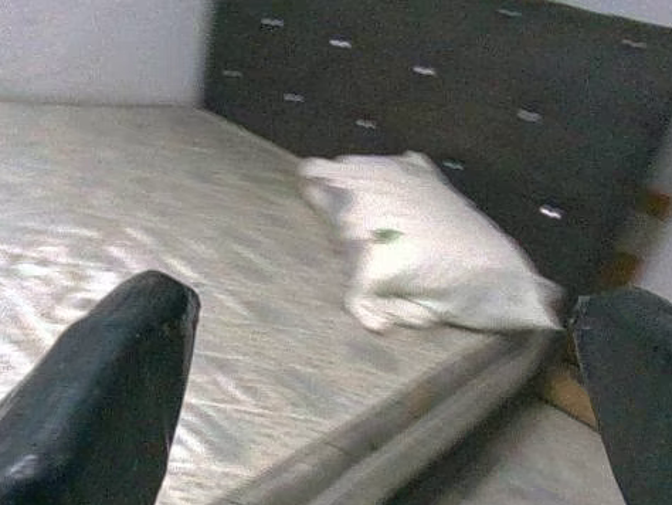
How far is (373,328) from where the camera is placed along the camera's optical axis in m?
0.901

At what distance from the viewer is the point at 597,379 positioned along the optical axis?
9.5 cm

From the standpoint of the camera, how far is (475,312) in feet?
3.204

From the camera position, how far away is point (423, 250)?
979 millimetres

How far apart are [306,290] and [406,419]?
0.281m

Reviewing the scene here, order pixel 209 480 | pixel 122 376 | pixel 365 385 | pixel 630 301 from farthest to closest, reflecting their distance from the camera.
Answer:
pixel 365 385
pixel 209 480
pixel 630 301
pixel 122 376

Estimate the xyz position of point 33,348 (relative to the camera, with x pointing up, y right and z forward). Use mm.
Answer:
(-112, -352, 670)

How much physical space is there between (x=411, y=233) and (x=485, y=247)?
0.437ft

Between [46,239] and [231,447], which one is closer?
[231,447]

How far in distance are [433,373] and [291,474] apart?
1.022 feet

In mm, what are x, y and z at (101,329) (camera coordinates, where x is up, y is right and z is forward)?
(-10, -31, 75)

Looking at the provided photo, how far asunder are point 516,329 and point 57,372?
999 mm

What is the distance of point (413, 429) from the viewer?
818 mm

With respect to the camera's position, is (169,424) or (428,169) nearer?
(169,424)

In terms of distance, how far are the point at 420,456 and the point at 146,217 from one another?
636 millimetres

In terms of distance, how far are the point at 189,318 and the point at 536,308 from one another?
3.194 ft

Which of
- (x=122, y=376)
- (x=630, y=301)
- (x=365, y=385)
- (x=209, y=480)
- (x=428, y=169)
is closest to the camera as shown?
(x=122, y=376)

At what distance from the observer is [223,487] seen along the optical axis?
22.02 inches

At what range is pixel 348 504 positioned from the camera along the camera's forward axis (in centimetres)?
71.2

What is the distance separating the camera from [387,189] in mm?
1153

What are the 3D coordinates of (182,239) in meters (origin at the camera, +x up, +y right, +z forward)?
(0.023, -0.268, 1.013)

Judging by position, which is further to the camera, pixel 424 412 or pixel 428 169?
pixel 428 169

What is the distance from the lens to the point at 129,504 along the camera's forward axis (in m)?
0.074
